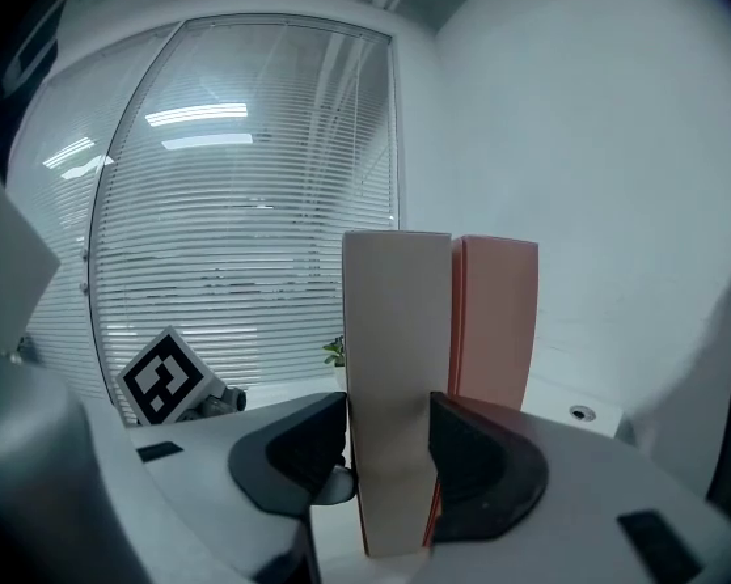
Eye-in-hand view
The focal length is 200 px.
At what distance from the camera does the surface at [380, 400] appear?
It's roughly 3.9 inches from the lens.
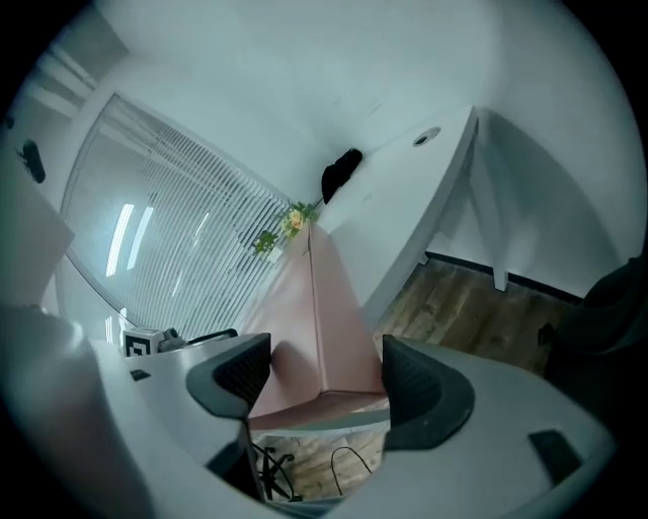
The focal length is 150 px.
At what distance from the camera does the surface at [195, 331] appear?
It's roughly 25.8 inches from the lens.
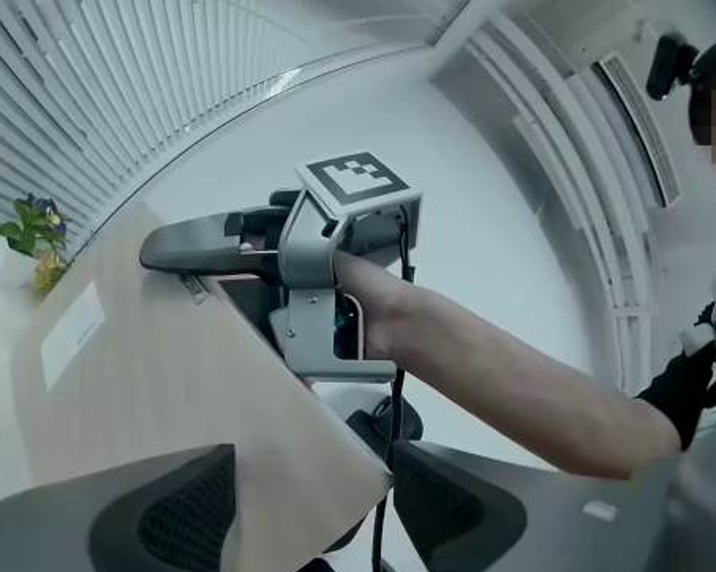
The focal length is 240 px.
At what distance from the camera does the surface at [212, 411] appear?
It's roughly 3.8 inches from the lens.
